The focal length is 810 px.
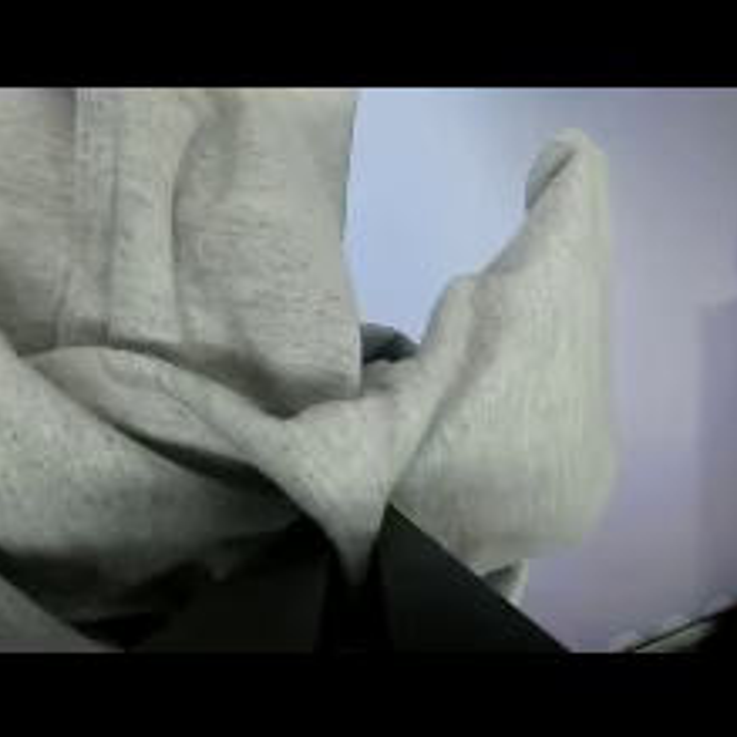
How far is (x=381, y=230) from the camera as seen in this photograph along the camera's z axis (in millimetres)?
386

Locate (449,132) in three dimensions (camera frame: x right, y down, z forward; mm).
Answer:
(40, -117, 406)

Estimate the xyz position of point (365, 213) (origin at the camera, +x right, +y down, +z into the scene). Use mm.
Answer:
(-2, -73, 380)

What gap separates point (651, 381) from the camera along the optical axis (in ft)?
1.698

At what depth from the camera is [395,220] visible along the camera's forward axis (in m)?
0.390

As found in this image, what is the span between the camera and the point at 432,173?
0.401 metres

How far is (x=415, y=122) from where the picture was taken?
39.4 cm

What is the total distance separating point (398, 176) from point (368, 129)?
0.027 m

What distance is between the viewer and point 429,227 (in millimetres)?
401

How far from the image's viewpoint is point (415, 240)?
0.398 metres

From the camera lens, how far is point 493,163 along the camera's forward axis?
0.423 m

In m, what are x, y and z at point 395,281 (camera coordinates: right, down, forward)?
(0.013, -0.042, 0.393)

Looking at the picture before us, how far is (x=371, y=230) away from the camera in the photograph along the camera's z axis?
0.383 metres

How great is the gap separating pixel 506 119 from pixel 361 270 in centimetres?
12.2

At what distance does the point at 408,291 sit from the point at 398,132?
75 mm
